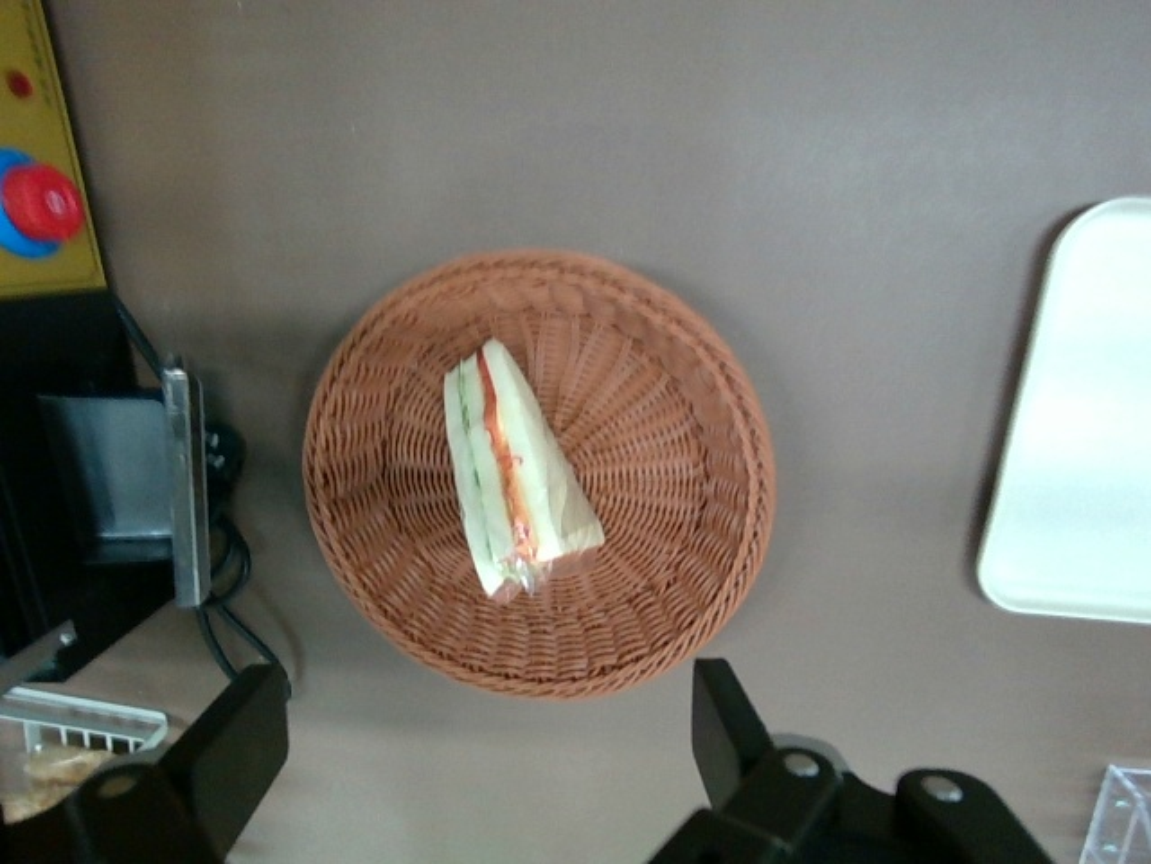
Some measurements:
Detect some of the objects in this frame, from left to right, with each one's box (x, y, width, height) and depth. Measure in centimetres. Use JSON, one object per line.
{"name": "red emergency stop button", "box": [0, 164, 85, 77], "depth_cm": 38.7}
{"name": "white plastic basket", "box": [0, 688, 169, 66], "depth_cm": 56.6}
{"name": "brown wicker basket", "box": [304, 250, 471, 448], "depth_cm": 45.1}
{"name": "wrapped sandwich", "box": [444, 340, 160, 261], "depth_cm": 36.7}
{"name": "white tray", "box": [978, 198, 173, 425], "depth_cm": 45.6}

